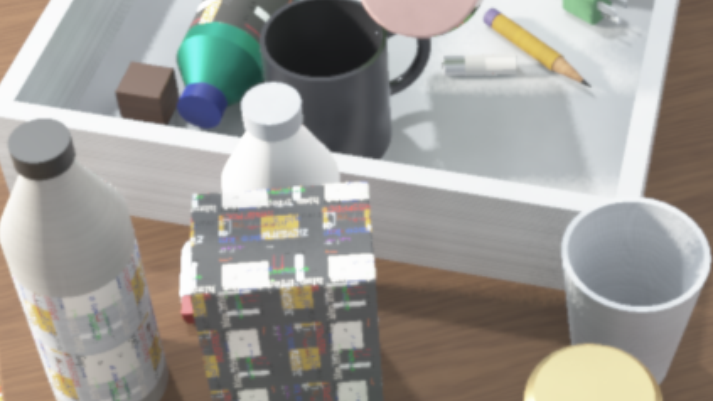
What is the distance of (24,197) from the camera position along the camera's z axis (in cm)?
74.0

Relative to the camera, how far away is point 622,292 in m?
0.867

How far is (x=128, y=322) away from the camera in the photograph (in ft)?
2.631

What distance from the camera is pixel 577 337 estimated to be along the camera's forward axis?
0.830 meters

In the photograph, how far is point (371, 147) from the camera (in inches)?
37.96

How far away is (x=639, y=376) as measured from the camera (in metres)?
0.714

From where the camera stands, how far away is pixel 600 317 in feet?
2.584

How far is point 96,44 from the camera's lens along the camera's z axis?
104.2cm

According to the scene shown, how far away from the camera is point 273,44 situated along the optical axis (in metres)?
0.957
